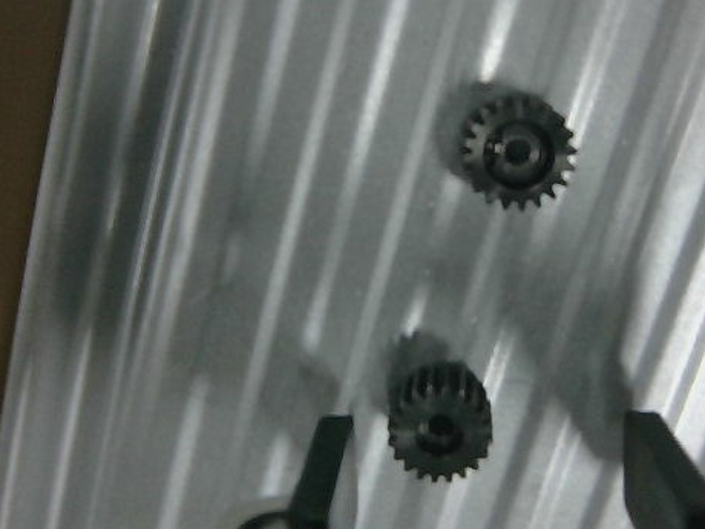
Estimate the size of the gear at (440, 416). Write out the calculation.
Real span ≈ 2.2 cm
Edge pixels: (440, 362), (440, 476)
Apparent span = 476 - 362 = 114 px
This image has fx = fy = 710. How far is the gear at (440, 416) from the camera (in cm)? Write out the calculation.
Distance = focal length × real span / apparent span = 710 × 2.2 / 114 = 13.7 cm
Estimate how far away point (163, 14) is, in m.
0.133
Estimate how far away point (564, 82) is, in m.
0.138
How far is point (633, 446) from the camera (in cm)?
14.4
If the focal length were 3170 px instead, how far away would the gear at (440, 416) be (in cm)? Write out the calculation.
Distance = focal length × real span / apparent span = 3170 × 2.2 / 114 = 61.2 cm
